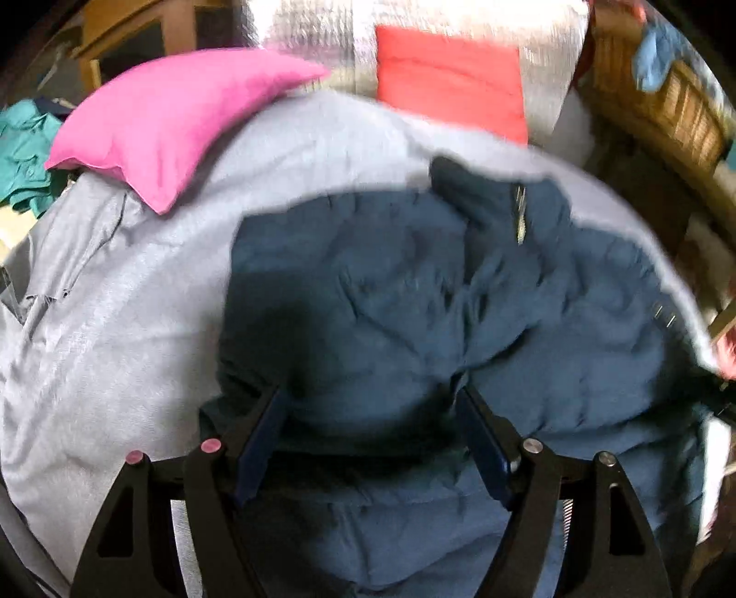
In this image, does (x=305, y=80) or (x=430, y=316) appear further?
(x=305, y=80)

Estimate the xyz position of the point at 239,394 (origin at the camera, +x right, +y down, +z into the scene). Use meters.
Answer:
(-0.068, 0.042, 0.135)

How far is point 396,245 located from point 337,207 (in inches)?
3.15

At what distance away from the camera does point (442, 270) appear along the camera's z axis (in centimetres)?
15.8

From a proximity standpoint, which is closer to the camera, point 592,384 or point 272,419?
point 272,419

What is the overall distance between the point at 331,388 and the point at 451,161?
10.17 inches

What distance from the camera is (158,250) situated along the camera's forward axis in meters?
0.230

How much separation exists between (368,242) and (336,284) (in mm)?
52

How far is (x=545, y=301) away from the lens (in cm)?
14.2

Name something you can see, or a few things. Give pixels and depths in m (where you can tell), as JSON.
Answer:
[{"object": "pink pillow", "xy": [175, 115], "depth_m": 0.199}, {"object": "grey bedsheet", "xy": [115, 322]}, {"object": "red pillow", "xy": [451, 88], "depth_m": 0.478}, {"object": "teal garment", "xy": [23, 143]}, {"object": "large padded jacket", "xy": [460, 322], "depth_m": 0.139}]

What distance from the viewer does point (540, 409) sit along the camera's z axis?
12.4 centimetres

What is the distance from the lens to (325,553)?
10.3 cm

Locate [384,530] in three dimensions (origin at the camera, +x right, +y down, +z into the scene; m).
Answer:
(0.009, 0.111, 0.115)

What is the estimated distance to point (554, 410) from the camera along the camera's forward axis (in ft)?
0.401

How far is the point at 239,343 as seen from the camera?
14.2 cm

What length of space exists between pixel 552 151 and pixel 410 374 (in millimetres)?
1042

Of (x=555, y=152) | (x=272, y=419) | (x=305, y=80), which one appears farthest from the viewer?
(x=555, y=152)

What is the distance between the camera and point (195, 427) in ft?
0.492
